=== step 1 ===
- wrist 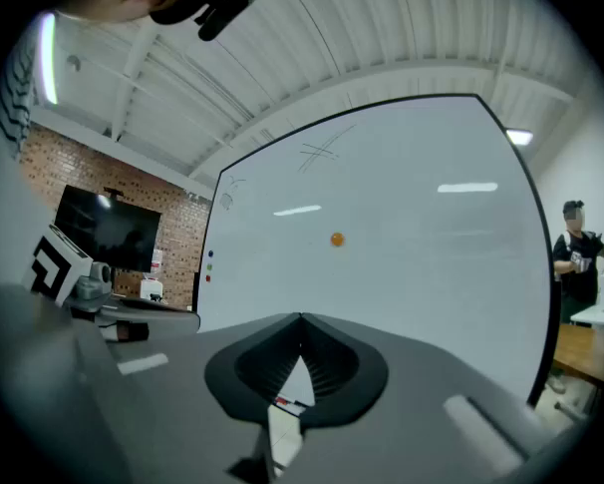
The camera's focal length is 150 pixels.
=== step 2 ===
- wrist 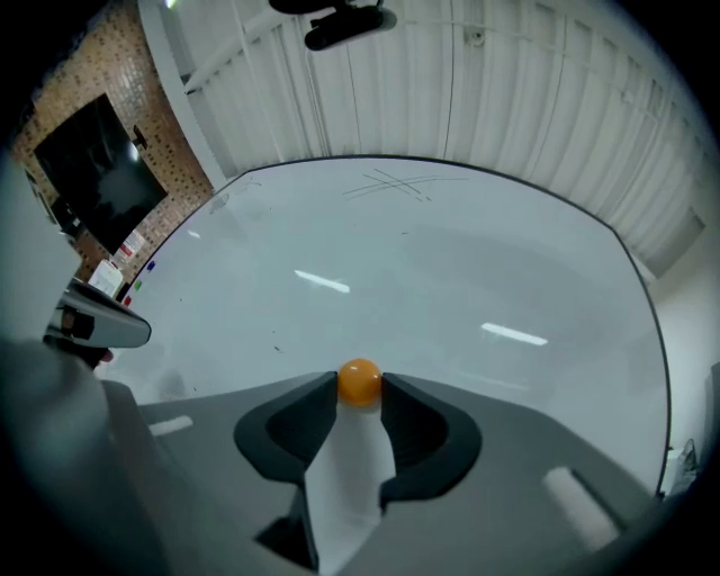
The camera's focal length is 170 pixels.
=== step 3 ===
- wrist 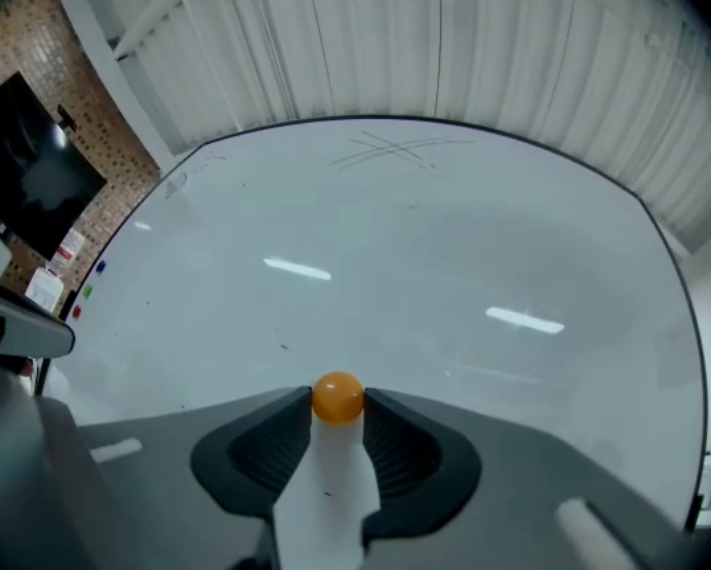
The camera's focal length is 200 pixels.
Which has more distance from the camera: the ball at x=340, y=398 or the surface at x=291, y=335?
The surface at x=291, y=335.
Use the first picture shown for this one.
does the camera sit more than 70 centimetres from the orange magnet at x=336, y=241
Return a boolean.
False
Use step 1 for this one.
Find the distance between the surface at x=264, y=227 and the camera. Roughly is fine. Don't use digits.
Forty-eight centimetres.
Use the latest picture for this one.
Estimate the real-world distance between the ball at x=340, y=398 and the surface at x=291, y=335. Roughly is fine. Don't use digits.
Five centimetres.
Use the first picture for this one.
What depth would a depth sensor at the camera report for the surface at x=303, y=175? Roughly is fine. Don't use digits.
Forty-four centimetres.
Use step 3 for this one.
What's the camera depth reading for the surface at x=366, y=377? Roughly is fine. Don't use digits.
Twelve centimetres.
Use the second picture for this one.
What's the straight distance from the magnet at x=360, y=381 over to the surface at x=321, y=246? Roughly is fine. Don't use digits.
Fourteen centimetres.
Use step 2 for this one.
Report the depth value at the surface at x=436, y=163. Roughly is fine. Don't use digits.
Thirty-two centimetres.
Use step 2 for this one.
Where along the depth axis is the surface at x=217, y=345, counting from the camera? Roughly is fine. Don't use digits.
Thirteen centimetres.
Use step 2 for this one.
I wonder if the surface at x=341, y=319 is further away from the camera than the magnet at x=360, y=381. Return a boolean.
True
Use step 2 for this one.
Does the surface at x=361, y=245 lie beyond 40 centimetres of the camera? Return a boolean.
False
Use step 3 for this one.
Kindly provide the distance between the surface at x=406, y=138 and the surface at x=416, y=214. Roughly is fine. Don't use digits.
Twenty centimetres.
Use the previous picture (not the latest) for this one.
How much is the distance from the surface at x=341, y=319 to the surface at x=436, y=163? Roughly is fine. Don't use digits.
Forty centimetres.
